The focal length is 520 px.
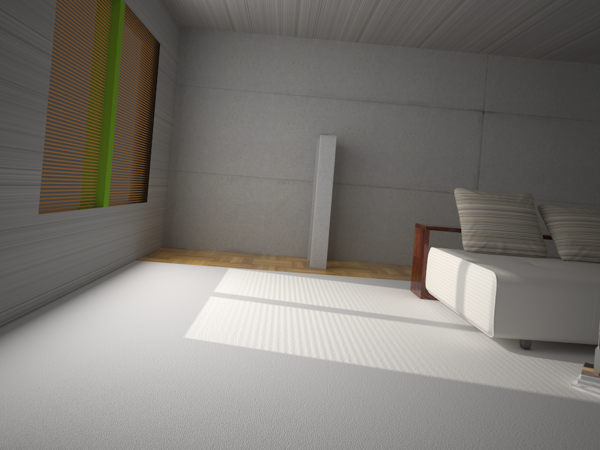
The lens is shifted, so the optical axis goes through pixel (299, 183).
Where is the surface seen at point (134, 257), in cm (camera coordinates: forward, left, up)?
(592, 189, -85)

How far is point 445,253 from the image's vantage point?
15.0 feet

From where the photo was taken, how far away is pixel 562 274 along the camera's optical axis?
12.2 ft

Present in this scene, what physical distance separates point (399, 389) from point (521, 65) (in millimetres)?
6263

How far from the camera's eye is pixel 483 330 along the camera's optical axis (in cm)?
364

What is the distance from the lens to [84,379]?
245cm

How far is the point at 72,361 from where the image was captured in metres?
2.67

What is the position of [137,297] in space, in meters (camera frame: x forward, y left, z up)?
(4.16, 1.30, -0.92)

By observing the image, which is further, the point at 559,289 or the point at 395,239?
the point at 395,239

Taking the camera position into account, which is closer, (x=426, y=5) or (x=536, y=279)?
(x=536, y=279)

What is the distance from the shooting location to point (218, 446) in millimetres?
1928

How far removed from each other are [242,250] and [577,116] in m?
5.24

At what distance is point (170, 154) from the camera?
24.2 feet

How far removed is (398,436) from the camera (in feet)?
6.97

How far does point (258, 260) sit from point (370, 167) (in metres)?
2.10

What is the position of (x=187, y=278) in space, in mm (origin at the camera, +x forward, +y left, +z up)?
(5170, 1126, -943)

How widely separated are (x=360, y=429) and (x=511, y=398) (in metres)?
0.97

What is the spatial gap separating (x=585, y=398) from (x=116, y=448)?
2.34 metres

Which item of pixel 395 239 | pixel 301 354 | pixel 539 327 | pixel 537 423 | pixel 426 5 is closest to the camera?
pixel 537 423

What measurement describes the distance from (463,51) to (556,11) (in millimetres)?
1876

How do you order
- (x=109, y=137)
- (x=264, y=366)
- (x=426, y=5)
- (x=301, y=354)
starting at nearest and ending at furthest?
(x=264, y=366) → (x=301, y=354) → (x=109, y=137) → (x=426, y=5)

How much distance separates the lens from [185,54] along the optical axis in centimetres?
738

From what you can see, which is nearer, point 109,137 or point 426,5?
point 109,137
